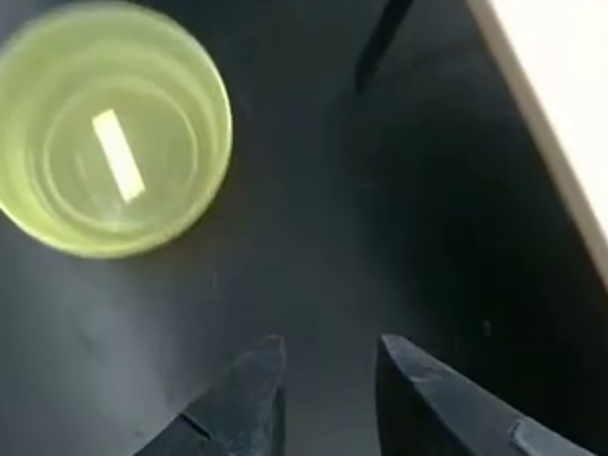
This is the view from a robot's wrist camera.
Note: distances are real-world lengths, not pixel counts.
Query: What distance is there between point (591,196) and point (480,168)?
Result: about 15.4 cm
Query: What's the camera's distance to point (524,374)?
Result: about 34.2 cm
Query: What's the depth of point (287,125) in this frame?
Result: about 35.3 cm
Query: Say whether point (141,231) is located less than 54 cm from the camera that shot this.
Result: yep
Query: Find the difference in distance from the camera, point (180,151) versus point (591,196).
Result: about 13.4 cm
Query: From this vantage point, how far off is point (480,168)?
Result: about 35.9 cm
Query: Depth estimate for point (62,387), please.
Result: about 31.7 cm
